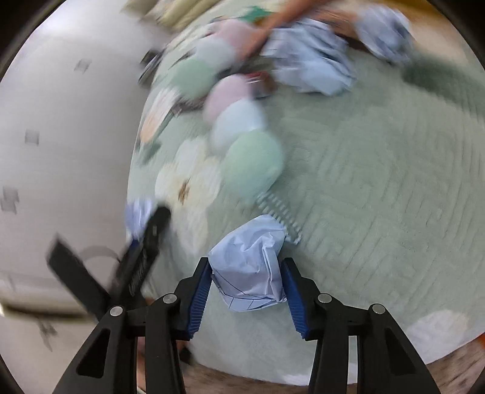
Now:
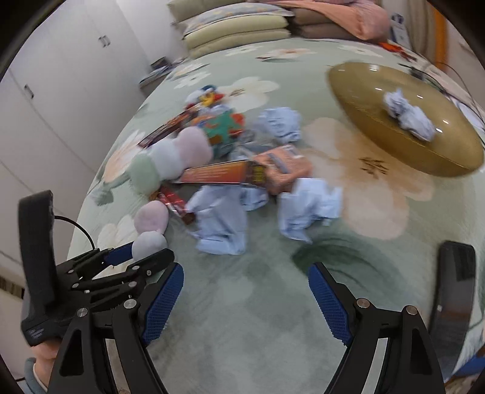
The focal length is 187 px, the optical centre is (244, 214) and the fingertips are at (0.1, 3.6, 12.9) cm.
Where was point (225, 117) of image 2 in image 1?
[258, 7]
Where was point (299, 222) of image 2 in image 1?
[387, 36]
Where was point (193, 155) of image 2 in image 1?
[243, 37]
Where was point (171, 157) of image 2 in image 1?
[219, 46]
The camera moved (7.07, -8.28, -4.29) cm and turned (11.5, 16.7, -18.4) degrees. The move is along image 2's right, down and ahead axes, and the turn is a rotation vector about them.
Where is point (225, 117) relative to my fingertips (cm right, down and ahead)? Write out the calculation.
Match in image 1: (258, 7)
Lens distortion: too large to triangulate
Depth by eye ≈ 21.9 cm
Right of the camera ≈ -2.4 cm
Down from the camera ≈ -12.6 cm
From the fingertips = (right, down, depth) − fingertips = (-2.4, -12.6, 21.9) − (0.1, 3.6, 12.9) = (-2.5, -16.2, 9.0) cm
Between the fingers? no
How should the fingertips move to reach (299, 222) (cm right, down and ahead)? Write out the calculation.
Match in image 1: (387, 36)
Lens distortion: too large to triangulate
Depth by eye ≈ 15.2 cm
Right of the camera ≈ 4.7 cm
Down from the camera ≈ 0.6 cm
From the fingertips = (right, down, depth) − fingertips = (4.7, 0.6, 15.2) − (0.1, 3.6, 12.9) = (4.6, -3.0, 2.3) cm
Between the fingers? no
